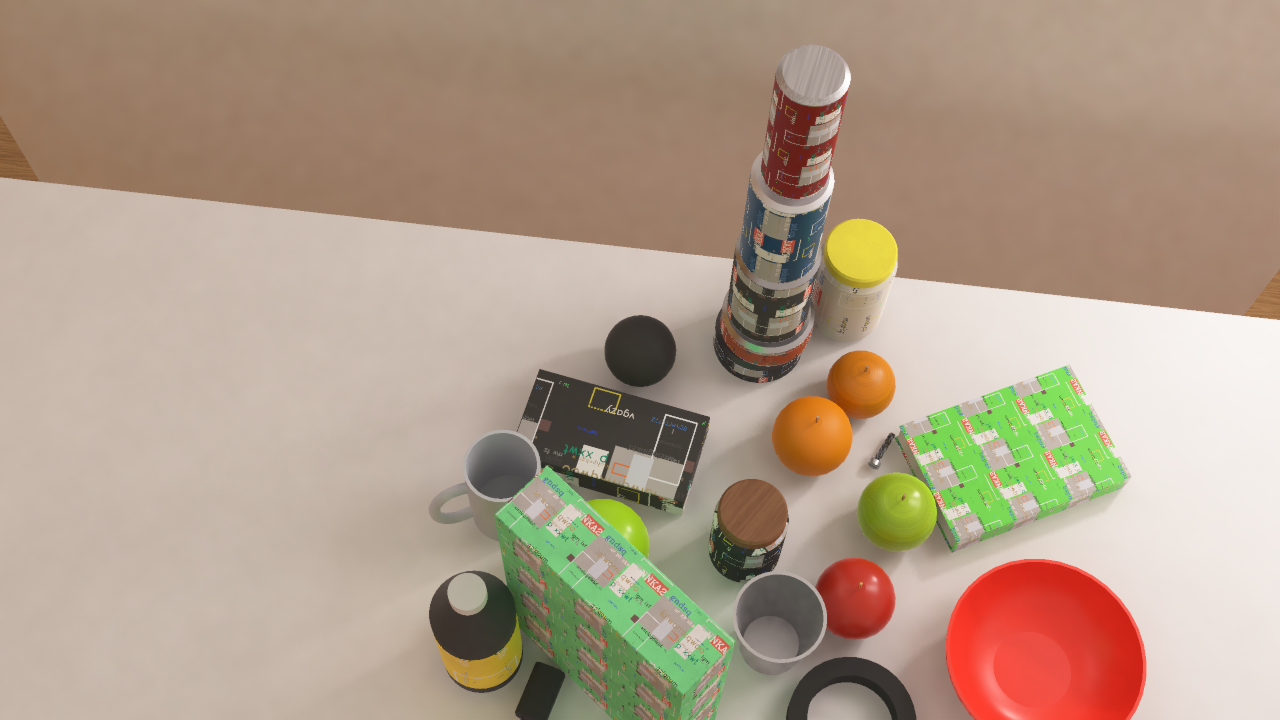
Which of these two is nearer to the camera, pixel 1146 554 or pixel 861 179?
pixel 1146 554

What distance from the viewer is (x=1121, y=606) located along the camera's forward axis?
4.510 feet

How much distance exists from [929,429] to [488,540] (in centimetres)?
41.2

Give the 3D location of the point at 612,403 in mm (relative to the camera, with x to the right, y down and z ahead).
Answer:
(-25, 40, 1468)

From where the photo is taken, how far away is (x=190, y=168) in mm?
1926

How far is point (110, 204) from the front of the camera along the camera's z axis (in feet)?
5.21

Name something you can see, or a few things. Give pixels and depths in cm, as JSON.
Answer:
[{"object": "book", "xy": [1012, 457], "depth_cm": 146.0}, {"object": "jar", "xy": [748, 530], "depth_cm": 134.5}]

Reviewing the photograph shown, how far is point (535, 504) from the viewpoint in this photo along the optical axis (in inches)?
46.00

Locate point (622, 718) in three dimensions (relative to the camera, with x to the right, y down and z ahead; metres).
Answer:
(-0.015, 0.298, 1.340)

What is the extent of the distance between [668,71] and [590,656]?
25.62 inches

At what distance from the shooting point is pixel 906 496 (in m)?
1.40

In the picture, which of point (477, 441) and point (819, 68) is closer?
point (819, 68)

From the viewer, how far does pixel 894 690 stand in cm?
136.9

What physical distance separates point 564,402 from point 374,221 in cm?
28.5

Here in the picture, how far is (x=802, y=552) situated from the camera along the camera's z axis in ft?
4.74

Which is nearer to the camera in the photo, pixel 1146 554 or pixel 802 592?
pixel 802 592

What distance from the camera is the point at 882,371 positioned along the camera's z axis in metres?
1.46

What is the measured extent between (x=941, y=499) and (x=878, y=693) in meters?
0.18
